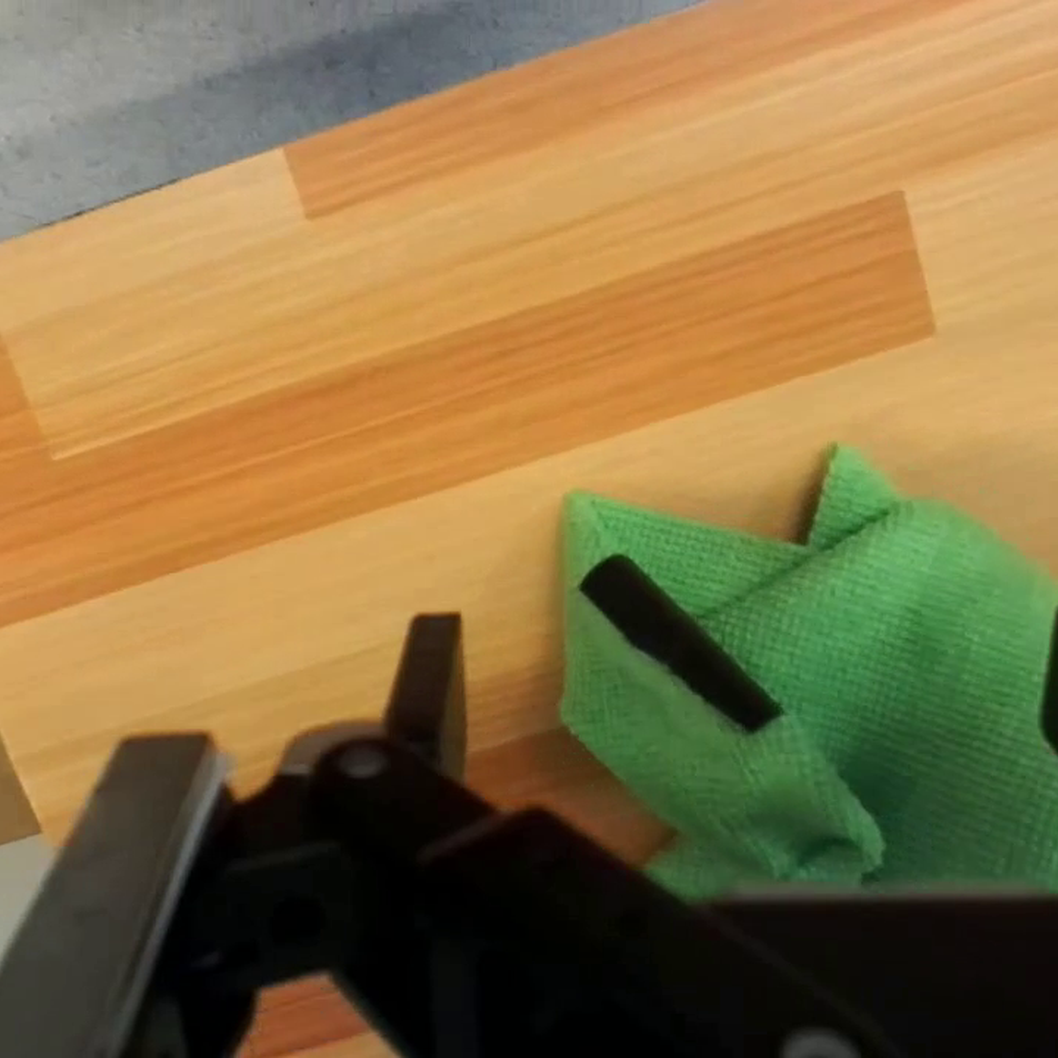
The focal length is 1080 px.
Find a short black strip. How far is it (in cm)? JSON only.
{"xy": [679, 644], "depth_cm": 20.8}
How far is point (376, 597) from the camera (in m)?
0.240
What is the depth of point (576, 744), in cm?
24.4
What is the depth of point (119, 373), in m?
0.231
